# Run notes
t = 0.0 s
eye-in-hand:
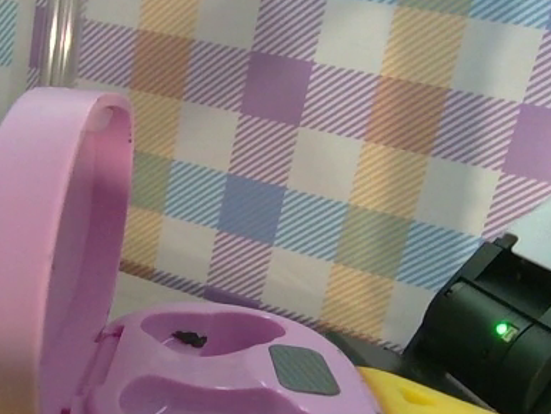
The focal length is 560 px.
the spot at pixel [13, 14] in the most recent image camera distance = 28.7 in.
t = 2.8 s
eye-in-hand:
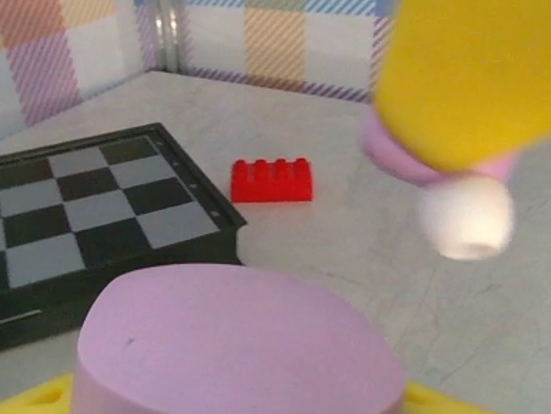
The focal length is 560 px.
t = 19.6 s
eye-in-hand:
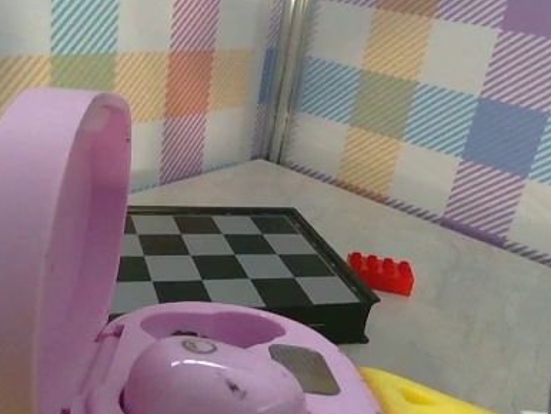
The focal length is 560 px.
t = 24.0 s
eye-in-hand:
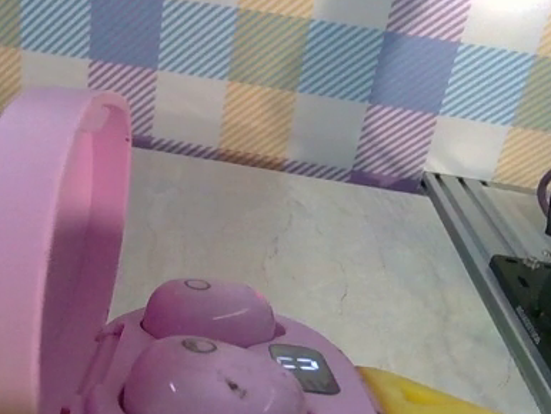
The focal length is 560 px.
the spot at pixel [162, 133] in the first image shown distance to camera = 32.5 in.
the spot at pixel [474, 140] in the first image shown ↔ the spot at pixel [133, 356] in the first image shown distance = 28.3 in.
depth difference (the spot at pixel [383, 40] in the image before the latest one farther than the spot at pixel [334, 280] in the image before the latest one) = 13.7 in.
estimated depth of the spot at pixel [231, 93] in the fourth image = 27.4 in.
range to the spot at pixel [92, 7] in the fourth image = 25.8 in.
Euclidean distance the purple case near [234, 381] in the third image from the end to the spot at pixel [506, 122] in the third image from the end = 1.6 in.
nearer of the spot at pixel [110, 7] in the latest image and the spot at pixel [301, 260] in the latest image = The spot at pixel [301, 260] in the latest image.
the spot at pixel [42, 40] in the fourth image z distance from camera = 26.5 in.
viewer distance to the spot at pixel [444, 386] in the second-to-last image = 17.3 in.
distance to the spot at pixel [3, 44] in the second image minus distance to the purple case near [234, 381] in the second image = 20.2 in.
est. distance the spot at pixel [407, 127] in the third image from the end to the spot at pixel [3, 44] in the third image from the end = 23.8 in.
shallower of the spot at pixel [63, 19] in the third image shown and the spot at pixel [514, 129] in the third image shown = The spot at pixel [63, 19] in the third image shown.
